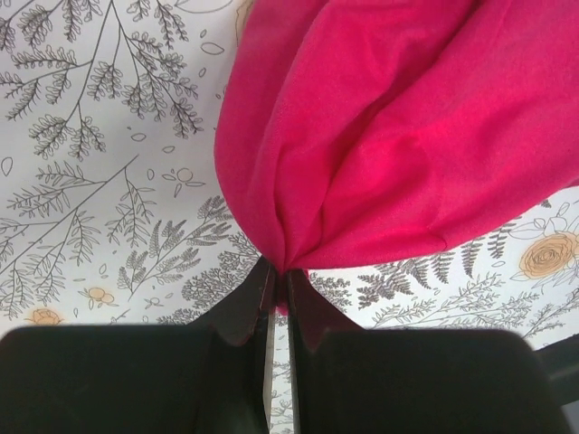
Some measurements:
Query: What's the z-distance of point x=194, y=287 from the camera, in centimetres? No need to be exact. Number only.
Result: 23
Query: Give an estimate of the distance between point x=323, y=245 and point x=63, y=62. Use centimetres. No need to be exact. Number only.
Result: 14
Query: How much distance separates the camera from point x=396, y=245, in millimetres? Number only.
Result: 178
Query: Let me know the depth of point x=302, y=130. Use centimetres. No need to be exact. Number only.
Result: 15
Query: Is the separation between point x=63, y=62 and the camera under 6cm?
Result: Nope.
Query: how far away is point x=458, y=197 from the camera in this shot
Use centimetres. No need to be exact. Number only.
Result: 17
